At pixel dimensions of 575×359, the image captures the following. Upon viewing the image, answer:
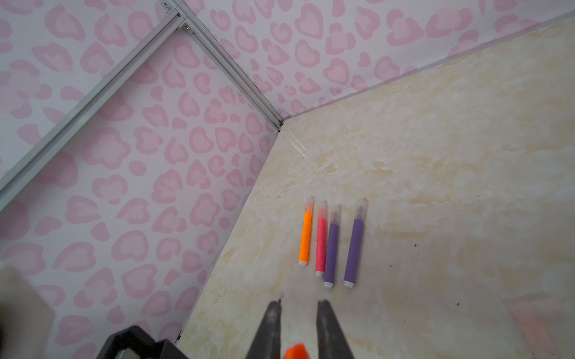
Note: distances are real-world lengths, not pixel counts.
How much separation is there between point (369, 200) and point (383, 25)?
355 mm

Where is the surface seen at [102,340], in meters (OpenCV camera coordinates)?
(-0.392, 0.321, 0.525)

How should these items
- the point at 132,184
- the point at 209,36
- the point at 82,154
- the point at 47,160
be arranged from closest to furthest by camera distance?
the point at 47,160 → the point at 82,154 → the point at 132,184 → the point at 209,36

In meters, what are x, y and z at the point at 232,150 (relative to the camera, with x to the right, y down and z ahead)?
(-0.171, -0.085, 0.760)

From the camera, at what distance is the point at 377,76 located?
58.6 centimetres

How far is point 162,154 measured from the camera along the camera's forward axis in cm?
62.6

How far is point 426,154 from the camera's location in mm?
378

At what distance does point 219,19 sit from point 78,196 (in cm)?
51.9

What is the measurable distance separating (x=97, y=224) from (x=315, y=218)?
470 millimetres

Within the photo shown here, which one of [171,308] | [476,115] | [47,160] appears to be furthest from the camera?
[171,308]

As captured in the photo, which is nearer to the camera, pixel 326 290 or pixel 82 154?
pixel 326 290

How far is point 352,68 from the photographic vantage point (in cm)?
59.6

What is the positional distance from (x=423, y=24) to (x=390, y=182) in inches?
12.43

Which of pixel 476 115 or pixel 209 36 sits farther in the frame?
pixel 209 36

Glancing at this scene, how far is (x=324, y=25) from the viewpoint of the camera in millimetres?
543

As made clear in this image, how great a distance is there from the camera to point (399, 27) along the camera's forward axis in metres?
0.483

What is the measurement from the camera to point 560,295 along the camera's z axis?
8.18 inches

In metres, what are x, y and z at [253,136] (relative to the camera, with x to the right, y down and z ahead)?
(-0.113, -0.135, 0.816)

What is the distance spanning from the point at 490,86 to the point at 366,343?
408 millimetres

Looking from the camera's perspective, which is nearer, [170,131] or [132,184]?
[132,184]

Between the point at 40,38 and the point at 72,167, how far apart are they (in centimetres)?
24.0

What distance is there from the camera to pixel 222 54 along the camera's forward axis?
2.360 ft

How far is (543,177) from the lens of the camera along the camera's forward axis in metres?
0.261
